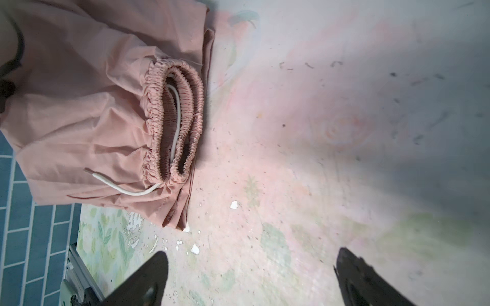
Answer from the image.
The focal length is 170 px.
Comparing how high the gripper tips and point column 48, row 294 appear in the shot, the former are higher.
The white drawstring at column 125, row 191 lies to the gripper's left.
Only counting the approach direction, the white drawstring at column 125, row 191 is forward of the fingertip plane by 0.117 meters.
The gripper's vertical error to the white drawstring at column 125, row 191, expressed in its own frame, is 0.045 meters down.
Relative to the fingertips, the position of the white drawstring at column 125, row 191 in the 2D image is higher.
